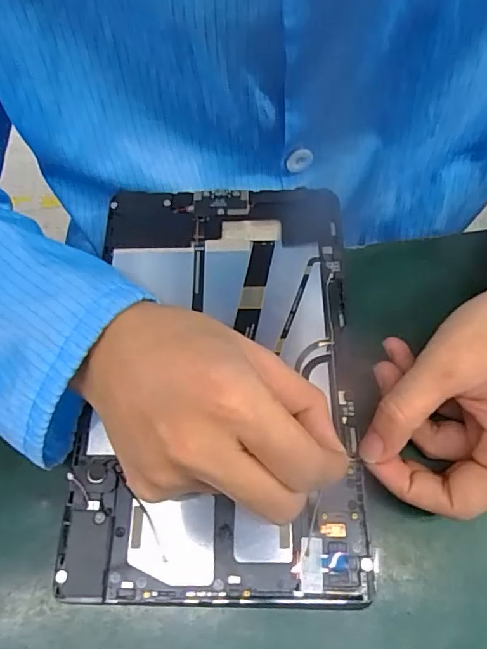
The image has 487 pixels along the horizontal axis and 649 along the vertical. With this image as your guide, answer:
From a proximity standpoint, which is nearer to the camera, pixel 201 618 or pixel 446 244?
pixel 201 618

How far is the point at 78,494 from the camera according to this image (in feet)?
0.817

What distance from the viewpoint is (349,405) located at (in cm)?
26.3

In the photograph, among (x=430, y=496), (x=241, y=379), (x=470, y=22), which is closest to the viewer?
(x=241, y=379)

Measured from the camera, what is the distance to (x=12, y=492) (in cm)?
27.6

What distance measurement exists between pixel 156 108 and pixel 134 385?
200 mm

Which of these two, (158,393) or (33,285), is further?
(33,285)

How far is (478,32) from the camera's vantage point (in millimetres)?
288

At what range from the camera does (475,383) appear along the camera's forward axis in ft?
0.731

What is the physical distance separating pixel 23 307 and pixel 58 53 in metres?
0.150

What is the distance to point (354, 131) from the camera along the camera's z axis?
1.153ft

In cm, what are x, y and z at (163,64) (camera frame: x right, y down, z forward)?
(-4.9, -15.7, 29.4)

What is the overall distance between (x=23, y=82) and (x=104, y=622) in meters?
0.293

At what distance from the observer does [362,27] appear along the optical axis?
0.876 feet

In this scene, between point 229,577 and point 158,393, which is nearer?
point 158,393

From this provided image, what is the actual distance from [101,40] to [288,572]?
1.005ft

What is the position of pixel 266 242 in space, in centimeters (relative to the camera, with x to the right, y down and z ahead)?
(1.5, -5.3, 31.3)

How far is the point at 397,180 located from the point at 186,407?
0.260 m

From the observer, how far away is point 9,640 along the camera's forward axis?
0.246 metres

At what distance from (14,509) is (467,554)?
0.246 metres

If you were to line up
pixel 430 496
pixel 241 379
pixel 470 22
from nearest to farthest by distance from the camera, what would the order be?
pixel 241 379 < pixel 430 496 < pixel 470 22

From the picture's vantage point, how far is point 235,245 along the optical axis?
0.314 meters

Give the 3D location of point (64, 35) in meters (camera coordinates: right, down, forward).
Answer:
(-0.101, -0.162, 0.273)
